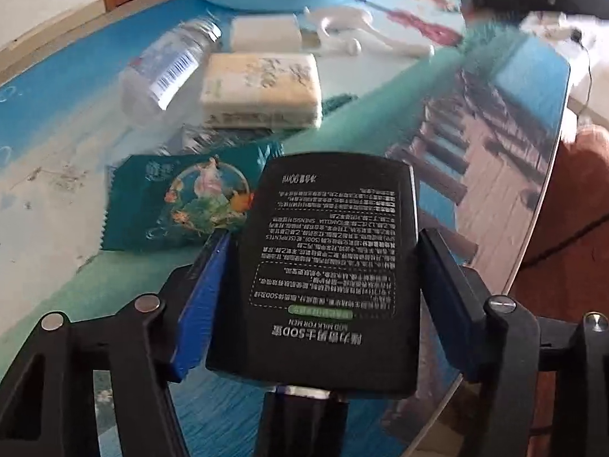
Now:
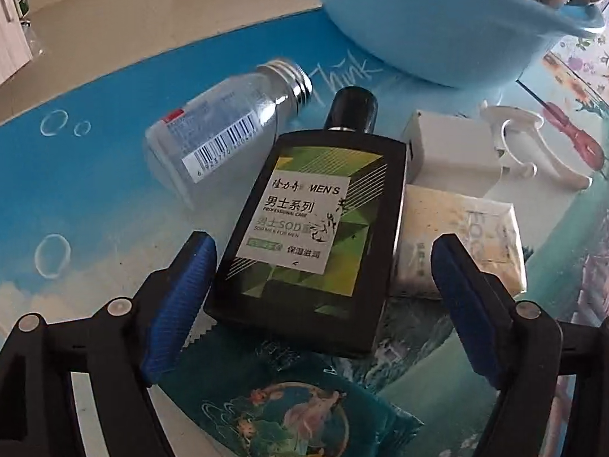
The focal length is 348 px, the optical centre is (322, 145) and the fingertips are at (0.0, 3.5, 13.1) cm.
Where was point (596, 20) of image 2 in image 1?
out of view
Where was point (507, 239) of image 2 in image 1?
[300, 71]
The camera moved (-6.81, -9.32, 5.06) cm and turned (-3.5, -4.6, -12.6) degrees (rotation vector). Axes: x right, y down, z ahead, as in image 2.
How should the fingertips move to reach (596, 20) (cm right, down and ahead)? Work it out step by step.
Same point in image 1: out of view, so can't triangulate
Depth ≈ 15.7 cm
Right of the camera ≈ 17.3 cm
Down from the camera ≈ -7.8 cm
Offset = (right, down, depth) - fingertips = (17.3, -7.8, 15.7) - (0.0, 3.5, 13.1) = (17.3, -11.3, 2.6) cm
Between the fingers? no
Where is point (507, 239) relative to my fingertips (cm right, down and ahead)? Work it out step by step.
Same point in image 1: (300, 71)
Lens distortion: too large to triangulate
Depth ≈ 13.4 cm
Right of the camera ≈ 8.2 cm
Down from the camera ≈ 4.1 cm
Offset = (right, down, depth) - fingertips = (8.2, 4.1, 13.4) - (0.0, 3.5, 13.1) = (8.2, 0.6, 0.3) cm
Between the fingers? no
